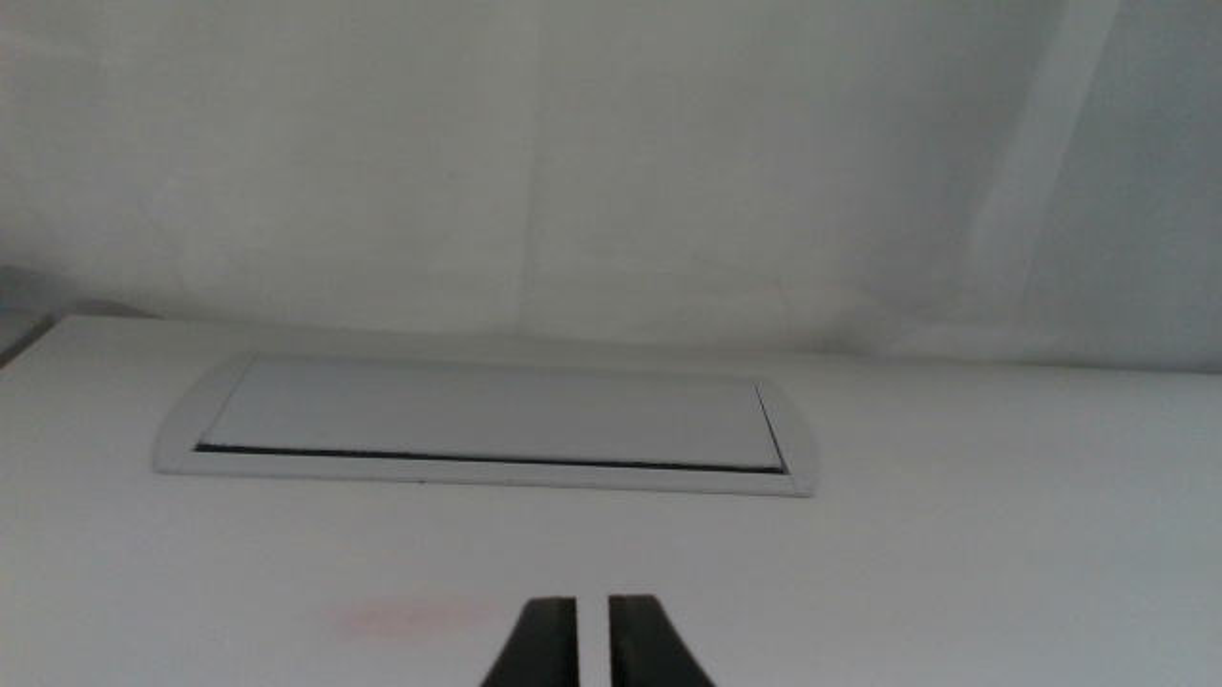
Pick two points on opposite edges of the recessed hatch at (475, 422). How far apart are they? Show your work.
Physical span ≈ 34.3 cm
Edges: (172, 412), (807, 434)
Span in the image = √((807 - 172)² + (434 - 412)²) = 635 px
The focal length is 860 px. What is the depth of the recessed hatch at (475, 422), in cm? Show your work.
Distance = focal length × physical span / span in the image = 860 × 34.3 / 635 = 46.5 cm
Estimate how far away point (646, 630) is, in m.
0.10
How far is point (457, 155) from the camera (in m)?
0.51
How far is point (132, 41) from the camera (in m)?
0.47
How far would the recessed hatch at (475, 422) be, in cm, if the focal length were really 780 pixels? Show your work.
Distance = focal length × physical span / span in the image = 780 × 34.3 / 635 = 42.1 cm
